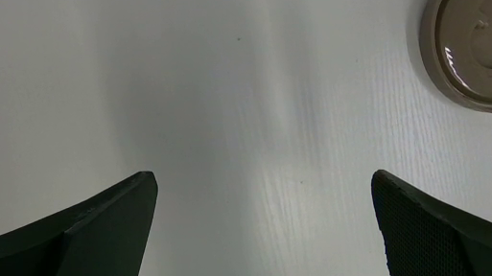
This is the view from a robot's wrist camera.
the brown lid at pixel (488, 37) distance along gripper axis (centimetres) = 14
the brown lid at pixel (488, 37) horizontal offset from tool tip (centimetres) = right 16
